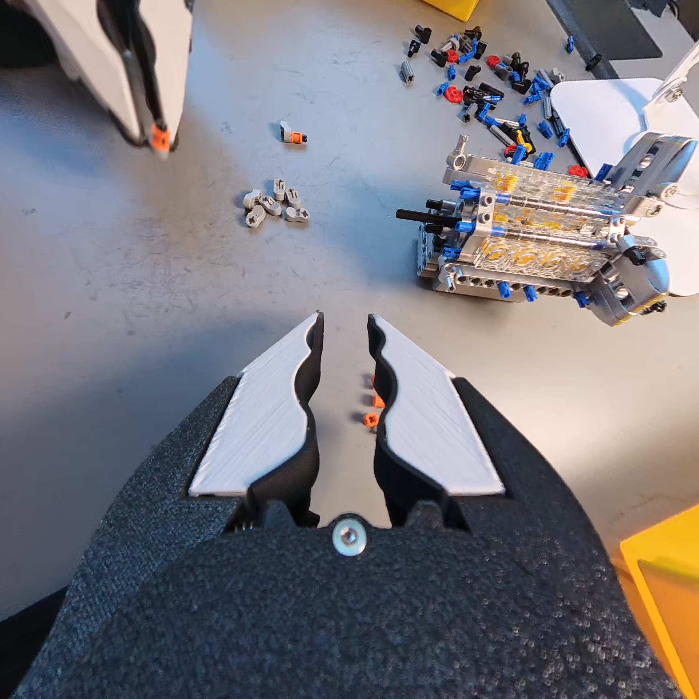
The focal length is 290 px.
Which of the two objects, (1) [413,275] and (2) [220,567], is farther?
(1) [413,275]

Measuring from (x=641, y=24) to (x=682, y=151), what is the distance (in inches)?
15.59

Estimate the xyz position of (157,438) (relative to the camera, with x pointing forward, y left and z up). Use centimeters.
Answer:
(15.4, 10.0, -4.6)

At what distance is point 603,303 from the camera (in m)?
0.16

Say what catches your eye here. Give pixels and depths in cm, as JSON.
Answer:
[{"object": "table", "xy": [151, 264], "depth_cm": 17.8}]

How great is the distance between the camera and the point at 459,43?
27.1cm

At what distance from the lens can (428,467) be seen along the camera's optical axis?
0.07 metres

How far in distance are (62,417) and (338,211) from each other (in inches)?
7.90

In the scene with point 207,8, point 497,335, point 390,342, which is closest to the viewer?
point 390,342

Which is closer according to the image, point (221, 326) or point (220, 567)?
point (220, 567)

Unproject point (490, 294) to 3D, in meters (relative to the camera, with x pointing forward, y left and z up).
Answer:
(0.196, -0.094, 0.037)

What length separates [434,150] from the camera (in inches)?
9.36

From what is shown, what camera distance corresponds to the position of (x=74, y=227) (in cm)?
17.6

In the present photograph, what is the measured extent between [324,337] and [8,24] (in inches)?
11.29

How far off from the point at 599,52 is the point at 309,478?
1.636 ft

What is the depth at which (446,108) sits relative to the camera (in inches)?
9.94

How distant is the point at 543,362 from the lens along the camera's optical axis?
0.20 m

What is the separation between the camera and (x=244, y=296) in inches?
7.14
